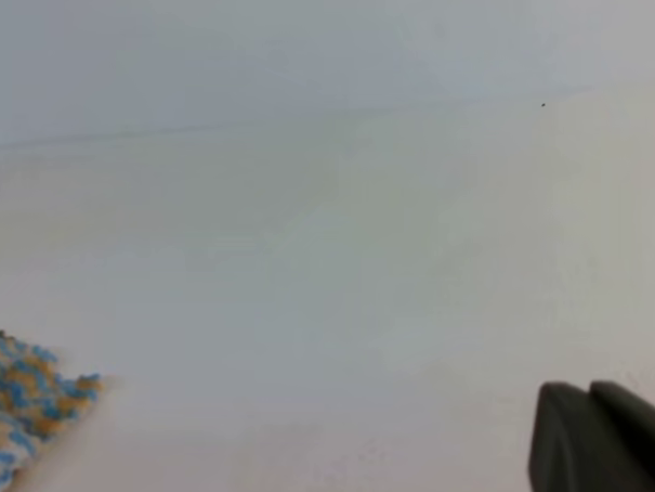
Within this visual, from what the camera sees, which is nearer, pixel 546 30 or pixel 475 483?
pixel 475 483

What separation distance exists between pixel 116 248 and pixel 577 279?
1.063 ft

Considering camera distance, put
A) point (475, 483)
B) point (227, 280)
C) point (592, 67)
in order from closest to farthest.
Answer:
point (475, 483)
point (227, 280)
point (592, 67)

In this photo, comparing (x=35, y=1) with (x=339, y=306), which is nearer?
(x=339, y=306)

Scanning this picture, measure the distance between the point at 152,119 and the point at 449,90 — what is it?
295 millimetres

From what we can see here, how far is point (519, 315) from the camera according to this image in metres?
0.33

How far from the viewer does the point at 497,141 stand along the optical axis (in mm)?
468

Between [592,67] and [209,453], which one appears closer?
[209,453]

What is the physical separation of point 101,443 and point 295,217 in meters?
0.20

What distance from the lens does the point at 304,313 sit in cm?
33.9

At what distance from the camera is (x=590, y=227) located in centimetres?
38.4

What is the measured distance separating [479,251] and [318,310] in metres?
0.12

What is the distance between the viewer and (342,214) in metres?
0.41

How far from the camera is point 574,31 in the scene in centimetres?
50.0

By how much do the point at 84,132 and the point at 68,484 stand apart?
0.38m

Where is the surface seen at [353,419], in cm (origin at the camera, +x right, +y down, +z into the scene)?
(1.3, 9.0, 28.0)

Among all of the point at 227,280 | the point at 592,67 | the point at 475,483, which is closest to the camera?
the point at 475,483

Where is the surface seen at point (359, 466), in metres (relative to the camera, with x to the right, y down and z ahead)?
(0.015, 0.105, 0.260)

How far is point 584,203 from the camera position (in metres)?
0.40

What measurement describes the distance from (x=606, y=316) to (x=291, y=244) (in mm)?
208

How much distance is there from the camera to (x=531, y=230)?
15.20 inches

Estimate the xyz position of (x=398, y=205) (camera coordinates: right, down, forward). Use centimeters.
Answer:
(5.6, -3.2, 41.5)

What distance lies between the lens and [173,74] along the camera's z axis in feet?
1.67
